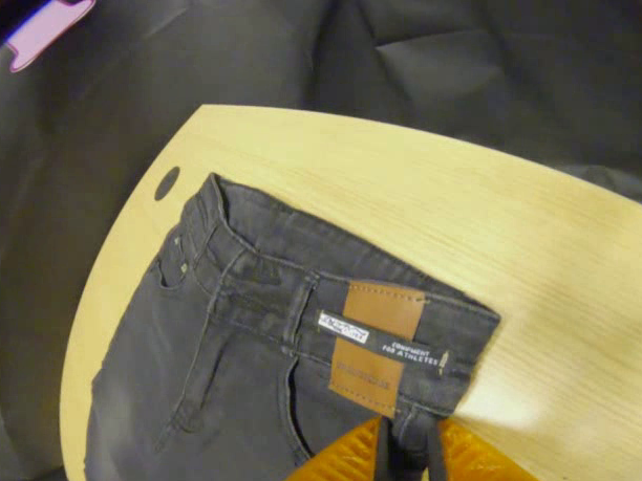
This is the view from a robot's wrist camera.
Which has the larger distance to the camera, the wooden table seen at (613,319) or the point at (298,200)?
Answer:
the point at (298,200)
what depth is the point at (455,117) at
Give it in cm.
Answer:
83.9 centimetres
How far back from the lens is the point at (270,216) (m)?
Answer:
0.239 metres
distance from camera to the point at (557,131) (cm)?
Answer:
70.7 centimetres
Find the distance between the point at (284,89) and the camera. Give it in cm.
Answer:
66.6 centimetres
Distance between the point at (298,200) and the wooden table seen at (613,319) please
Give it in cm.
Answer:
20.9 centimetres
